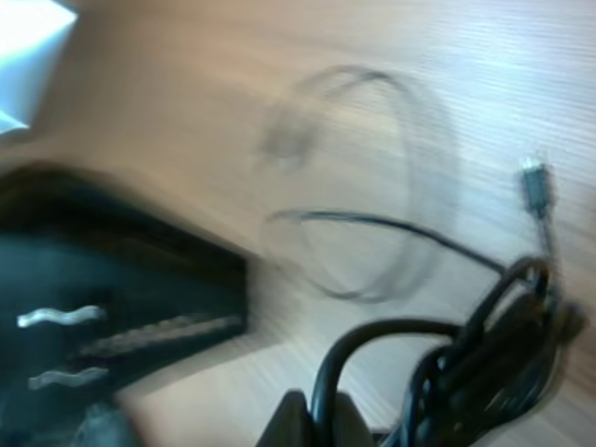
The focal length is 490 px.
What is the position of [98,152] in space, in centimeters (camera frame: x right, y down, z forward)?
(-29.7, -10.5, 74.3)

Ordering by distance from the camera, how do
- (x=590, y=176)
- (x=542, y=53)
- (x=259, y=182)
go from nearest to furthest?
(x=590, y=176), (x=542, y=53), (x=259, y=182)

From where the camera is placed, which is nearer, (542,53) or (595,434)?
(595,434)

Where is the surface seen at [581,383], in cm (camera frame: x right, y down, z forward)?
(11.4, 6.4, 18.9)

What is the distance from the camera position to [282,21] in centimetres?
39.5

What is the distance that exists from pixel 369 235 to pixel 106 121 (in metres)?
0.568

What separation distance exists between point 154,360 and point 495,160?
0.581ft

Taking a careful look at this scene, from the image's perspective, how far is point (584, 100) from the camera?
203 millimetres

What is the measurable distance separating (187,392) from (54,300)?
0.334 metres

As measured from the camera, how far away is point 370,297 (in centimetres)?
28.3

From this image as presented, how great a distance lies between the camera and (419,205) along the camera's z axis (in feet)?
0.868

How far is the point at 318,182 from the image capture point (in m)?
0.335

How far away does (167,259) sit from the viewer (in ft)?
0.477

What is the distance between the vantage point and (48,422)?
14.6 centimetres

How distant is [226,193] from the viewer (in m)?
0.430

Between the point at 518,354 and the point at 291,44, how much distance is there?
0.296 m

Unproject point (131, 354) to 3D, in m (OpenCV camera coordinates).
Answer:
(-0.050, 0.040, 0.149)

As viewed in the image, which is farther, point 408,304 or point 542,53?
point 408,304

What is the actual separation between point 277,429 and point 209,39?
0.480 meters

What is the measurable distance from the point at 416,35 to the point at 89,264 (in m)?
0.227

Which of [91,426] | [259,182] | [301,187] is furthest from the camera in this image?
[91,426]

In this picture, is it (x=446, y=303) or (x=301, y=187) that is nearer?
(x=446, y=303)

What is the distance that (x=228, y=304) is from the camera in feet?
0.505
